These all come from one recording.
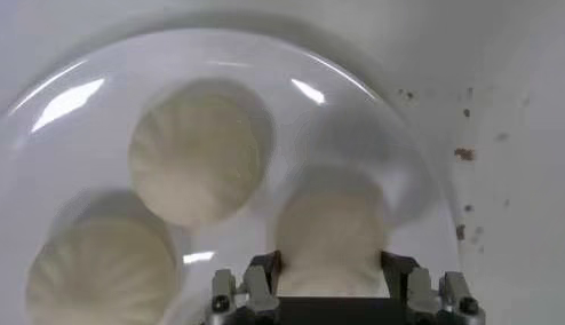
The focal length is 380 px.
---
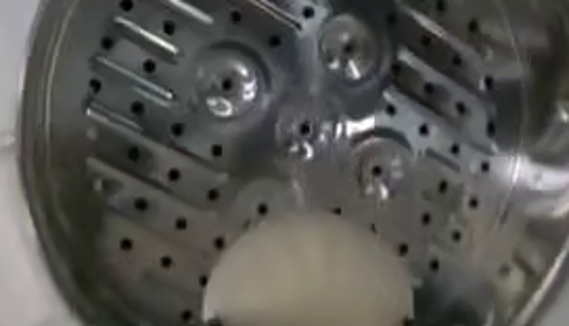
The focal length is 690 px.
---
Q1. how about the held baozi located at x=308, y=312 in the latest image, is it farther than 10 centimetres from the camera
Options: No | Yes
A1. Yes

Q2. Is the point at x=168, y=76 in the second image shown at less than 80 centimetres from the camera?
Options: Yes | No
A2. Yes

